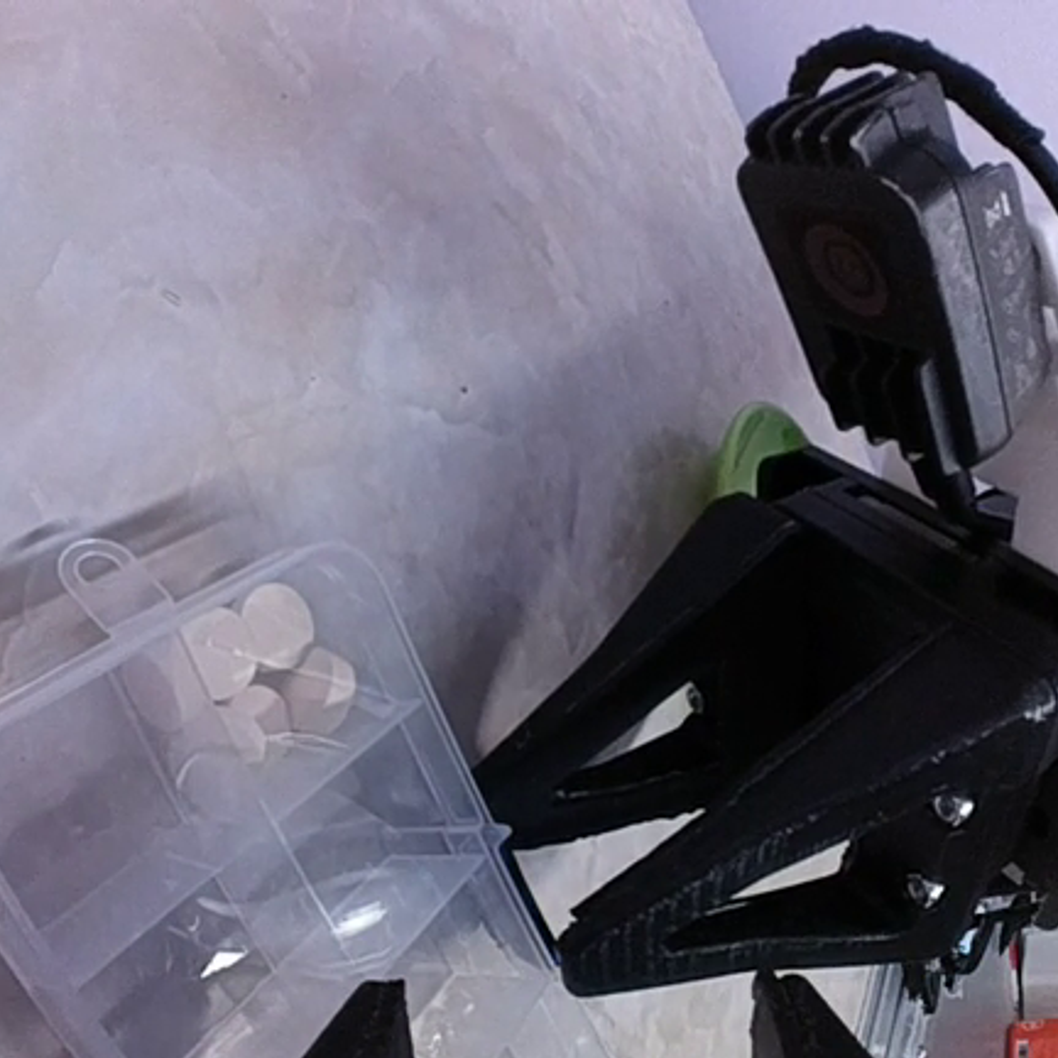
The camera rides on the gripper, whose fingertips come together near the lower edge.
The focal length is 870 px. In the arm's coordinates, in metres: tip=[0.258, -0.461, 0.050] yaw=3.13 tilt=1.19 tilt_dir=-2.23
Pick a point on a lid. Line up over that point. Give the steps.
Lid: pixel (216, 821)
Spot straight below the gripper: (342, 995)
Error right in the picture ≈ -0.023 m
Error up in the picture ≈ 0.024 m
Picture right, in the arm's axes = (cos(yaw), sin(yaw)) = (cos(3.13), sin(3.13)) = (-1.000, 0.012)
Picture up, in the arm's axes = (-sin(yaw), cos(yaw)) = (-0.012, -1.000)
Move = error right · picture right + error up · picture up = -0.023 · (-1.000, 0.012) + 0.024 · (-0.012, -1.000) = (0.023, -0.024) m
Target = tip + move = (0.258, -0.461) + (0.023, -0.024) = (0.281, -0.485) m
Distance to move = √(0.023² + (-0.024)²) = 0.033 m
Lined up before moving (within 0.02 m)? 0.033 ≥ 0.02, so no
